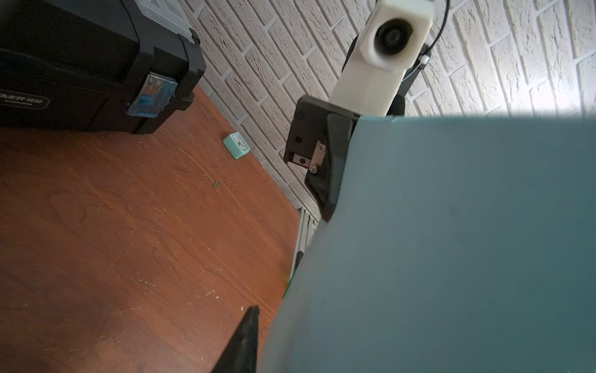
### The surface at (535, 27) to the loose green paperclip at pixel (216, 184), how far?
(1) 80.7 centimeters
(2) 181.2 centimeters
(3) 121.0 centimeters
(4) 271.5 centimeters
1

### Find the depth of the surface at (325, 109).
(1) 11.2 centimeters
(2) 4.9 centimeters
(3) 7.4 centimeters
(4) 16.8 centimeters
4

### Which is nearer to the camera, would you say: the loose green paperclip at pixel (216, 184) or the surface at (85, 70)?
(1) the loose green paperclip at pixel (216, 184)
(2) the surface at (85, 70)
2

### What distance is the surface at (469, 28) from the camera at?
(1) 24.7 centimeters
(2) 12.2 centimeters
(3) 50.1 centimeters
3

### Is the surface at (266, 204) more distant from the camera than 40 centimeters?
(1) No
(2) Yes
2

